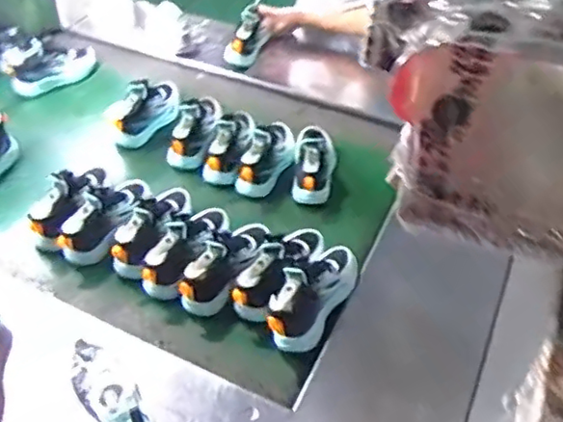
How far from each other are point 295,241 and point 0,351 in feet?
1.779

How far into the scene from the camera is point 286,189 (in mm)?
1359

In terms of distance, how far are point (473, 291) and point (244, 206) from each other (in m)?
0.505

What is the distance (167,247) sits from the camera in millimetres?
1088

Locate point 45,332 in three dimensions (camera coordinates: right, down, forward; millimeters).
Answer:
(-428, 222, 1082)

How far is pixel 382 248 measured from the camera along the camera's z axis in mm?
1193

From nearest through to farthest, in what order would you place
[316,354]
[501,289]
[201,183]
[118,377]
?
1. [118,377]
2. [316,354]
3. [501,289]
4. [201,183]

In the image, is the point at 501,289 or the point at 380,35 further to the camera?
the point at 501,289

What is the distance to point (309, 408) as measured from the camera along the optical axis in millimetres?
950

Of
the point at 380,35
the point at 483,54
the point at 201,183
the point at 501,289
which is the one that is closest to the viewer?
the point at 483,54

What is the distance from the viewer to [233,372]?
1023 millimetres

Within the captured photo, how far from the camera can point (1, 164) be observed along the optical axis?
4.377 feet

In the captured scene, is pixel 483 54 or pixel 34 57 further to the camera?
pixel 34 57

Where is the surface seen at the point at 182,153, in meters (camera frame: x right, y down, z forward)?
(-0.223, -0.130, 1.362)

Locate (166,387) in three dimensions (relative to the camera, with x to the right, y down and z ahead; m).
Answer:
(-0.182, 0.279, 0.948)

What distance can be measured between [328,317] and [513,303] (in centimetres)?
34.0

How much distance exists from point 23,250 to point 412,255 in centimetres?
76.1

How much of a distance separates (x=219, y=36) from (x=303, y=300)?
101.1 cm

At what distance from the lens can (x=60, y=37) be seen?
171.5cm

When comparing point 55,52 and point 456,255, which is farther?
point 55,52

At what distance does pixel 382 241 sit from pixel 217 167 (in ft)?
1.274

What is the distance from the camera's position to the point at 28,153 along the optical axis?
1.399 meters

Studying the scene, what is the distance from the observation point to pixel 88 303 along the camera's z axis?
110.6 cm
